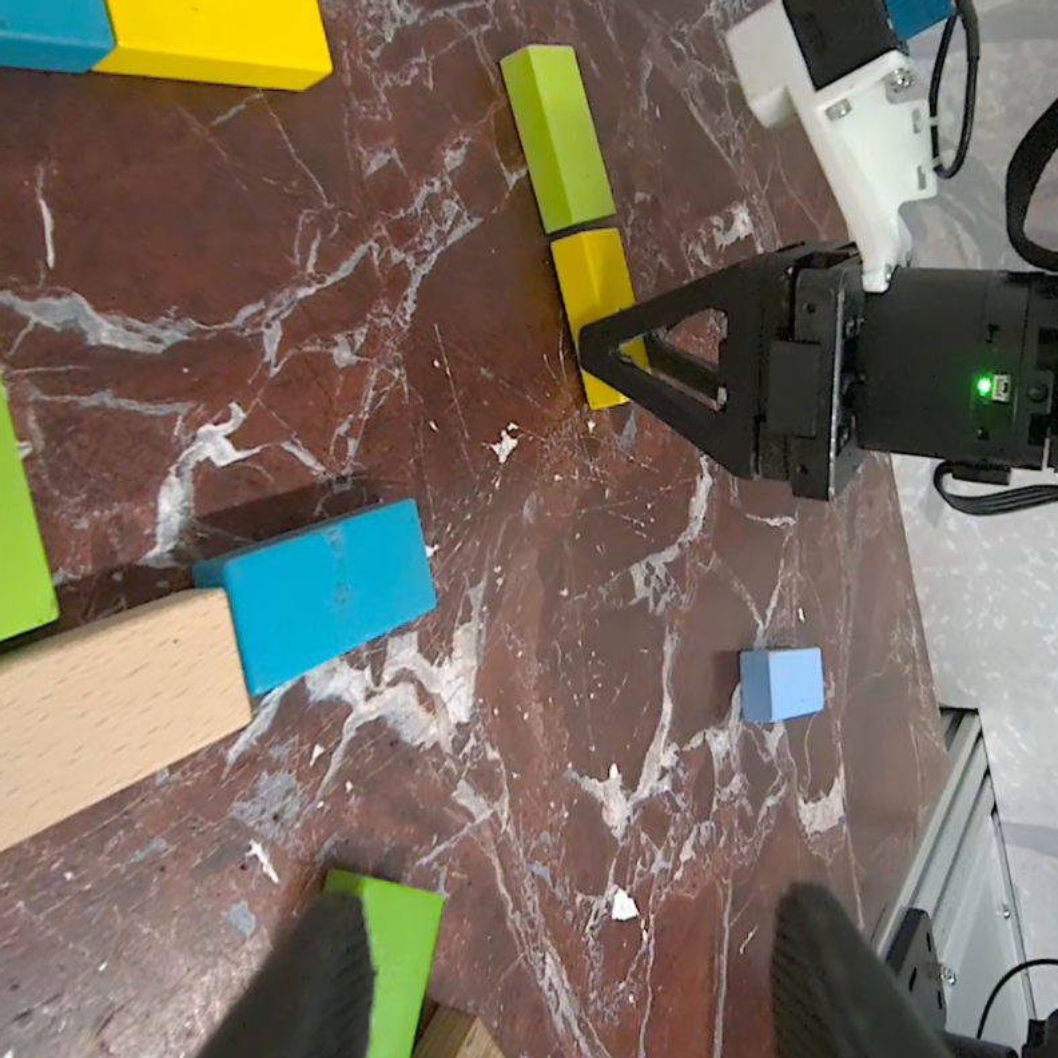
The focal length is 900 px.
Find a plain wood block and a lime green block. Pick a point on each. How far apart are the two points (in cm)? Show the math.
Plain wood block: pixel (22, 738), depth ≈ 16.1 cm
Lime green block: pixel (405, 910), depth ≈ 22.4 cm
Difference across the image ≈ 8.4 cm
Depth difference = 22.4 - 16.1 = 6.3 cm
Straight-line distance = √(difference across the image² + depth difference²) = √(8.4² + 6.3²) = 10.5 cm
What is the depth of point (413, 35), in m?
0.29
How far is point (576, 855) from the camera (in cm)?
30.4
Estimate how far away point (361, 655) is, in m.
0.24
